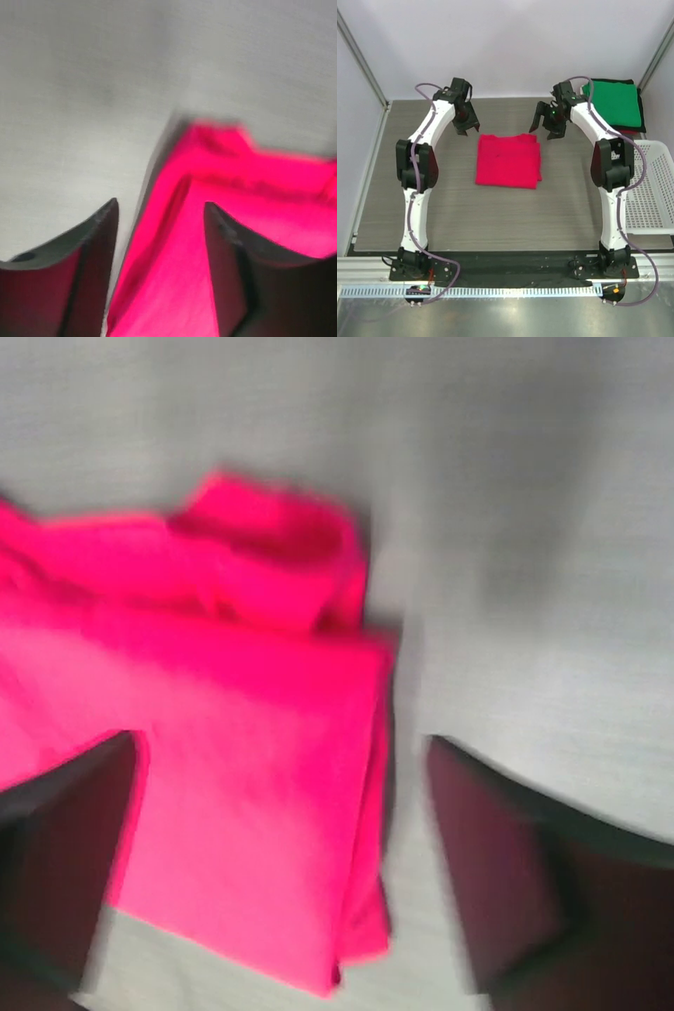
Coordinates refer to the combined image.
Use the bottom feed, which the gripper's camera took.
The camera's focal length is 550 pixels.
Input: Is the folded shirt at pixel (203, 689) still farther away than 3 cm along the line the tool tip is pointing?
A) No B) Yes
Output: B
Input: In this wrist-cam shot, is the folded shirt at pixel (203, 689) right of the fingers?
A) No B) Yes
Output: A
